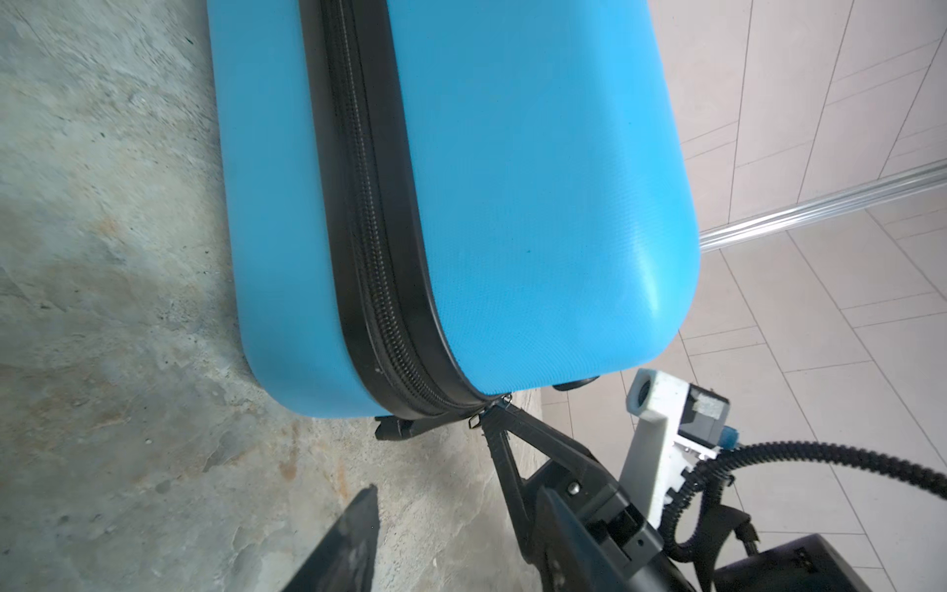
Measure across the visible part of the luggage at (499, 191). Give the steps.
Physical size: about 19.2 cm
Endpoints: (228, 218), (684, 174)
Size in pixels = sqrt((684 - 228)^2 + (218 - 174)^2) = 458 px
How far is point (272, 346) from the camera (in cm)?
15.3
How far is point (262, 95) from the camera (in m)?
0.15
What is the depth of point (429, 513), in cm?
29.4
